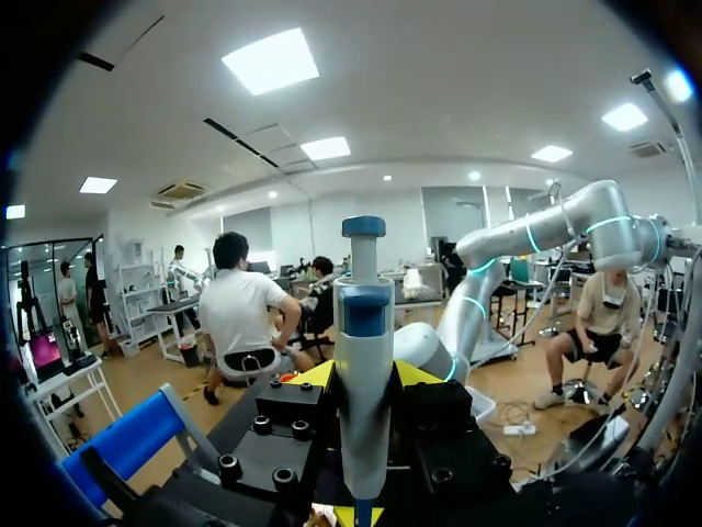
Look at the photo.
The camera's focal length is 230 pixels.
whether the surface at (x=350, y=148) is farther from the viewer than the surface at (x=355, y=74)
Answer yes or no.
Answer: Yes.
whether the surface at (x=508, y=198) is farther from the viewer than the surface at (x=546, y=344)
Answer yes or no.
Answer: Yes.
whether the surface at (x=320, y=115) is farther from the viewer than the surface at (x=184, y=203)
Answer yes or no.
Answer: No.
